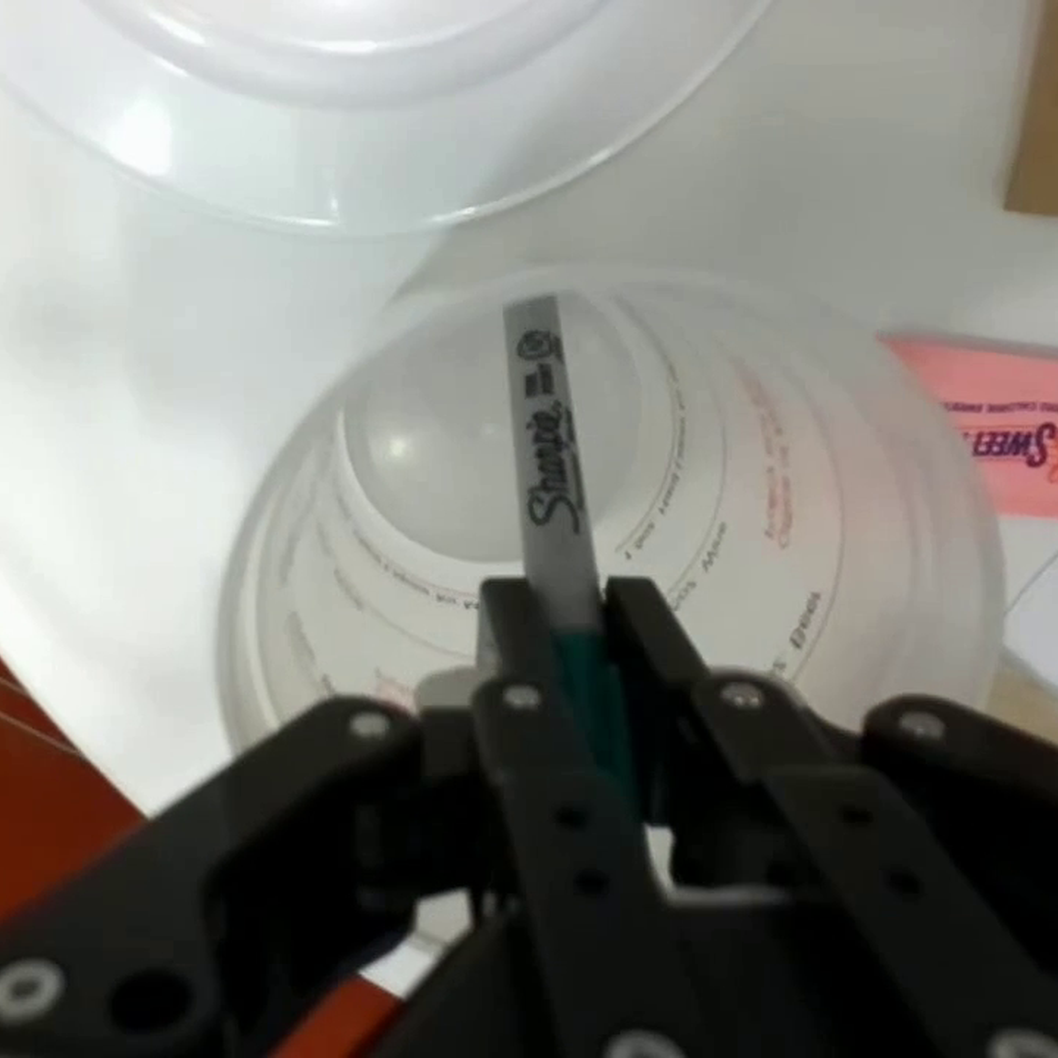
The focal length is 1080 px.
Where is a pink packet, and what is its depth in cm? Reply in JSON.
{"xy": [1044, 406], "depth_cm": 23.1}
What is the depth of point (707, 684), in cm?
13.0
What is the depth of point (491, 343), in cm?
22.6
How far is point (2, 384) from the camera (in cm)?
22.7
